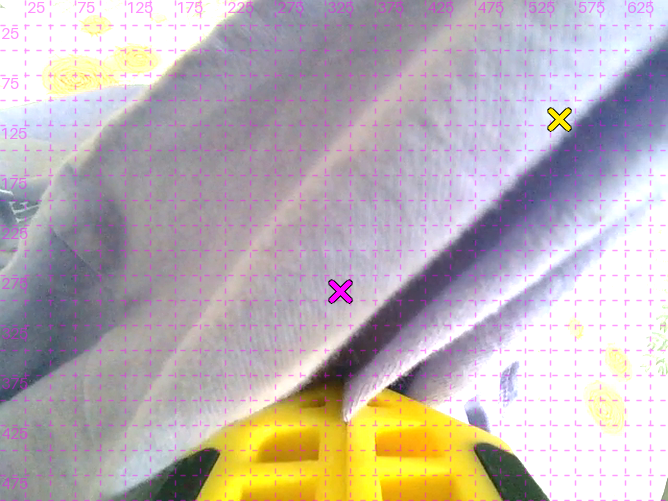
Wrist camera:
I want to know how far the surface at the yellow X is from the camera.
49 mm
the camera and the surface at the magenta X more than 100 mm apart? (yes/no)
No
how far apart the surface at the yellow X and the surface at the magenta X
35 mm
